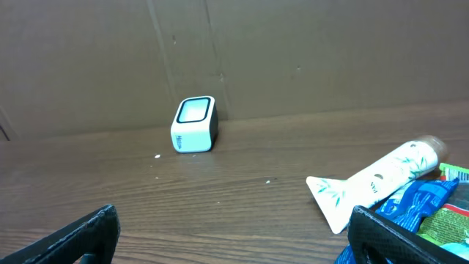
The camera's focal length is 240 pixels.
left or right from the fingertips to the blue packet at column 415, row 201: right
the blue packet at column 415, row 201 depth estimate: 25.8 cm
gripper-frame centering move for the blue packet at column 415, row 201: 20.1 cm right, then 10.6 cm down
